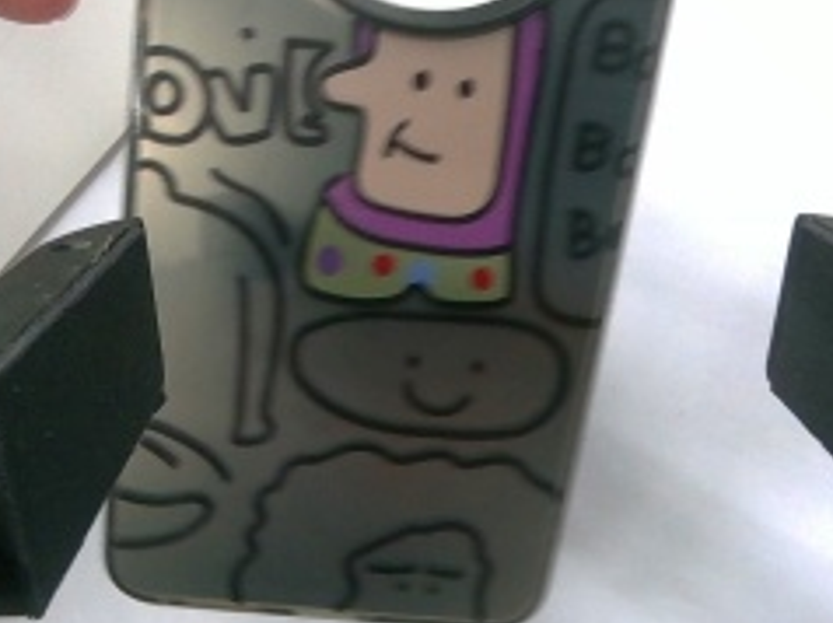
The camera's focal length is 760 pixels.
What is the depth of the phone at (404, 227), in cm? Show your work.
Physical size ≈ 7.7 cm
Edge pixels: (130, 208), (622, 243)
Apparent size = √((622 - 130)² + (243 - 208)²) = 493 px
Depth = focal length · physical size / apparent size = 760 · 7.7 / 493 = 11.9 cm
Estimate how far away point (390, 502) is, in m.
0.129
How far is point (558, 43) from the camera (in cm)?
11.3
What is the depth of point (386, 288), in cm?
12.1
